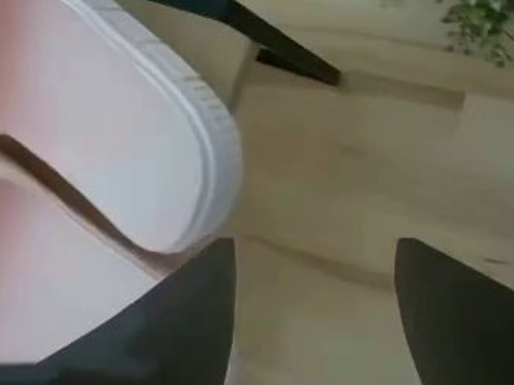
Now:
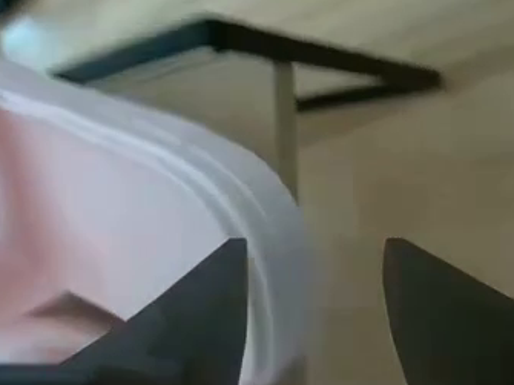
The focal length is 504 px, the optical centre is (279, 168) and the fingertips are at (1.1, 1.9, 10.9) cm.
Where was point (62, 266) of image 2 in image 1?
[7, 114]
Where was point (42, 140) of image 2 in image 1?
[49, 17]
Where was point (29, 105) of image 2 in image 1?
out of view
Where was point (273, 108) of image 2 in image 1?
[236, 73]
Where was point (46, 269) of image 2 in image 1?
out of view
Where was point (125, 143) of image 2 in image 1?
[135, 57]
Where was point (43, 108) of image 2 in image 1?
out of view
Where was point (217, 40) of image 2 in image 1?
[227, 15]
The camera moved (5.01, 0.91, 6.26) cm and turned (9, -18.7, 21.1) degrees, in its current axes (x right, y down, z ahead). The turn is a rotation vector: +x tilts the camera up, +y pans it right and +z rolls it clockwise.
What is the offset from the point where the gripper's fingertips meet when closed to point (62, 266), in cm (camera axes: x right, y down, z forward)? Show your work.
Same point in image 1: (7, 114)
Lens distortion: small
With the camera's turn undone = (7, 114) rotated by (-9, 18.7, -21.1) degrees = (202, 257)
Disparity in x = 202 − 62 = 140 px
Pixels from centre = 202 − 279 = -77 px
Depth = (focal length × move right − pixels from centre × move ahead) ÷ disparity = (504 × 5.01 − (-77) × 6.26) ÷ 140 = (2525.04 − (-482.02)) ÷ 140 = 3007.06 ÷ 140 = 21.5 cm
Right of the camera = (x − centre x) × depth ÷ focal length = (62 − 279) × 21.5 ÷ 504 = -9.3 cm
Down from the camera = (y − centre y) × depth ÷ focal length = (266 − 168) × 21.5 ÷ 504 = 4.2 cm
Offset = (right, down, depth) − fingertips = (-9.3, 4.2, 21.5) − (1.1, 1.9, 10.9) = (-10.4, 2.3, 10.6) cm
If I closed now, would that point be between the fingertips? no
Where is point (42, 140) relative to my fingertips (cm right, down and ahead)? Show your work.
Same point in image 1: (49, 17)
Lens distortion: small
With the camera's turn undone = (49, 17) rotated by (-9, 18.7, -21.1) degrees = (208, 162)
Disparity in x = 208 − 42 = 166 px
Pixels from centre = 208 − 279 = -71 px
Depth = (focal length × move right − pixels from centre × move ahead) ÷ disparity = (504 × 5.01 − (-71) × 6.26) ÷ 166 = (2525.04 − (-444.46)) ÷ 166 = 2969.5 ÷ 166 = 17.9 cm
Right of the camera = (x − centre x) × depth ÷ focal length = (42 − 279) × 17.9 ÷ 504 = -8.4 cm
Down from the camera = (y − centre y) × depth ÷ focal length = (140 − 168) × 17.9 ÷ 504 = -1.0 cm
Offset = (right, down, depth) − fingertips = (-8.4, -1.0, 17.9) − (1.1, 1.9, 10.9) = (-9.5, -2.9, 7.0) cm
If I closed now, would that point be between the fingertips? no
